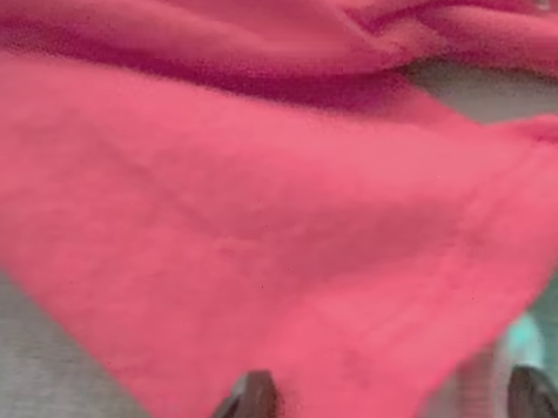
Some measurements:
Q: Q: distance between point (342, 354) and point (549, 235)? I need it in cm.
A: approx 4.4 cm
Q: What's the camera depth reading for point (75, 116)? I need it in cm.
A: 13.7 cm.
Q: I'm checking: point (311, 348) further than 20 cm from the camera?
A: no
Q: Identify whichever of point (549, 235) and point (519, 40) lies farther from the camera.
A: My answer is point (519, 40).
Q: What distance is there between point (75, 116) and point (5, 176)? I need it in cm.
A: Approximately 1.9 cm.
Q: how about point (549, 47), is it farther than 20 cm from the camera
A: no
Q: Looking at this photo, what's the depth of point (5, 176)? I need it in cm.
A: It's 13.5 cm away.
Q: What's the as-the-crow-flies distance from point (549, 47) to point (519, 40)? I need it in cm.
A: My estimate is 0.8 cm.
